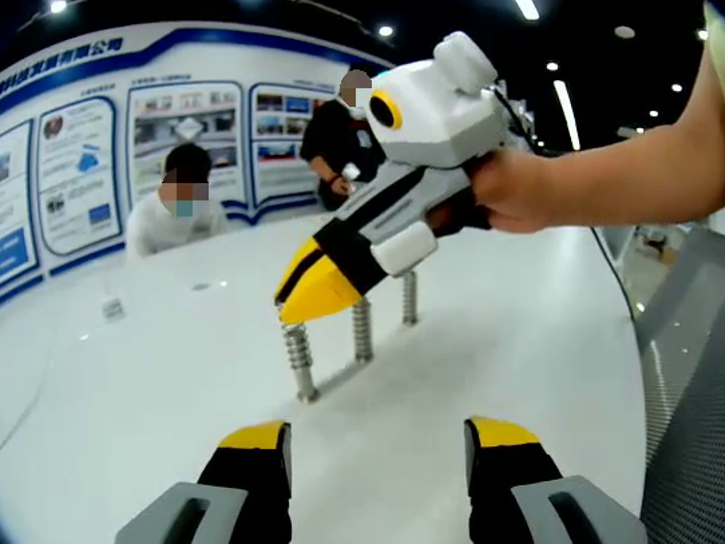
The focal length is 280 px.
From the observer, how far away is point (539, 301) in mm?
330

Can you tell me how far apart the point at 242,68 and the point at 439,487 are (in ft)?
8.948

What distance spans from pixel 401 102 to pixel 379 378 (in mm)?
197

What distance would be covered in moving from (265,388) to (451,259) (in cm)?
41.3

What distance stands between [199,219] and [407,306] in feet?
3.731

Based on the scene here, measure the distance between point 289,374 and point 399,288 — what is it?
217 mm

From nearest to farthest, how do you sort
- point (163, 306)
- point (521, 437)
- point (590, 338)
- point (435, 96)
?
point (521, 437), point (435, 96), point (590, 338), point (163, 306)

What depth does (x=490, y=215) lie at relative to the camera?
187mm

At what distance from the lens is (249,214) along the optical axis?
2.254 metres

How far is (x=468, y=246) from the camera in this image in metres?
0.622

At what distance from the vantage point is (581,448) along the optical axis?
0.383ft

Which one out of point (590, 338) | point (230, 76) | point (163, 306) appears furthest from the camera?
point (230, 76)

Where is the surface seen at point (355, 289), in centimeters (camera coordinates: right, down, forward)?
(-0.4, 0.9, 15.3)

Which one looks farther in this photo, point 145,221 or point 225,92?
point 225,92

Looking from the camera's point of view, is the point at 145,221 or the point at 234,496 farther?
the point at 145,221

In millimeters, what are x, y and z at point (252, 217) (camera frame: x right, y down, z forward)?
(-946, -479, 2279)

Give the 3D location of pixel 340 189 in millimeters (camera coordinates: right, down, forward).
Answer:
(-122, -454, 1504)

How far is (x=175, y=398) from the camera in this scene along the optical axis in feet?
0.614

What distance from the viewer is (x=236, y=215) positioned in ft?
7.124

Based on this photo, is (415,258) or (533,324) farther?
(533,324)

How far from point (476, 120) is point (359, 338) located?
0.186 m

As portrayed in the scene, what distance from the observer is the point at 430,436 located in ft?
0.515

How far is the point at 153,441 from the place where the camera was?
0.138 meters
